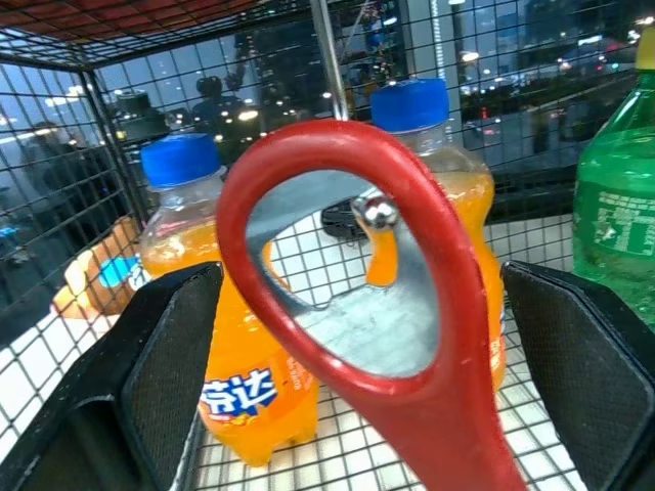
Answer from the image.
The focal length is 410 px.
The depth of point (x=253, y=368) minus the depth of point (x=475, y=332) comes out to 113 mm.
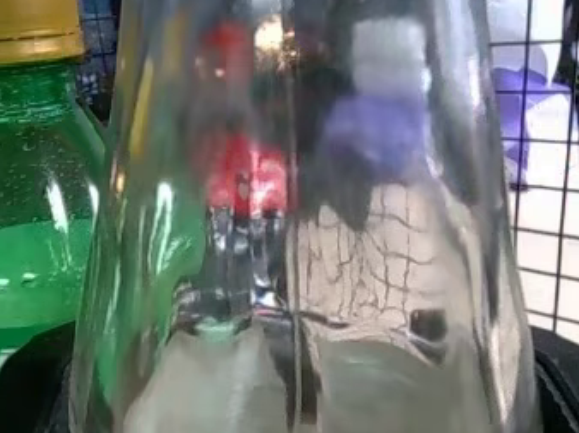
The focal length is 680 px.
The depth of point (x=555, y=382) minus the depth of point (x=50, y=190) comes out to -58 mm.
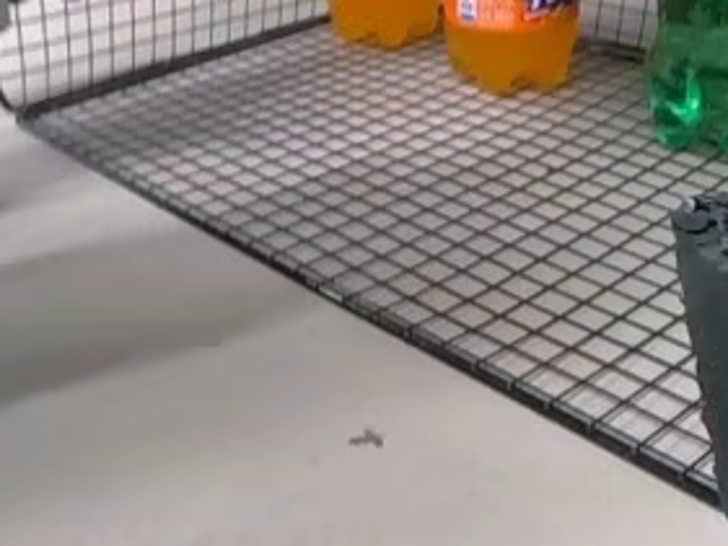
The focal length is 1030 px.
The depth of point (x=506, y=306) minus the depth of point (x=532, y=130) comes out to -112 mm.
